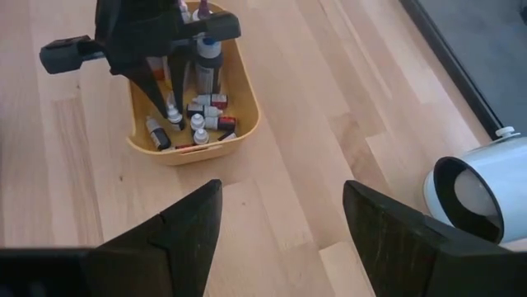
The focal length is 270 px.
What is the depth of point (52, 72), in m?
0.24
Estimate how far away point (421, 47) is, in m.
0.52
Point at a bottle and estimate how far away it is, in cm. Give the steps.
Location: (216, 100)
Edges: (193, 101), (227, 101)
Apparent span = 227 − 193 = 34 px
Physical span ≈ 4.8 cm
Distance from the camera = focal length × physical span / apparent span = 270 × 4.8 / 34 = 38.1 cm
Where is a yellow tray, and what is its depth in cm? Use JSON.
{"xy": [242, 110], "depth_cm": 35.6}
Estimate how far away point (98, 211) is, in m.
0.31
